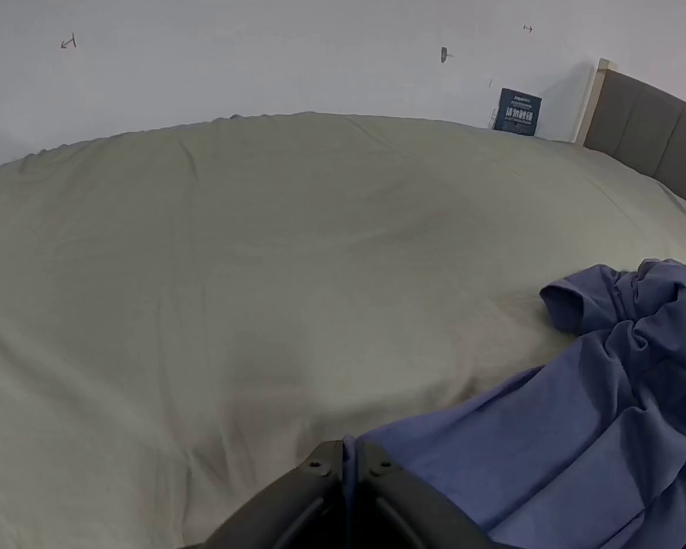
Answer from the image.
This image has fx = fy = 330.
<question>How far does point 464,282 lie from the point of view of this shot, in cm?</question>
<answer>27.2 cm</answer>
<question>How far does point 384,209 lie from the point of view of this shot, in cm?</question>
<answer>35.9 cm</answer>
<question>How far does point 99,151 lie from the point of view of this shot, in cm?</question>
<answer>51.9 cm</answer>
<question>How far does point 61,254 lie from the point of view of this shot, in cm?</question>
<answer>26.3 cm</answer>
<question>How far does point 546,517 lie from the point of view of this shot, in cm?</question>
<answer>11.6 cm</answer>
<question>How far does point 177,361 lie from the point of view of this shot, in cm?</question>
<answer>18.9 cm</answer>
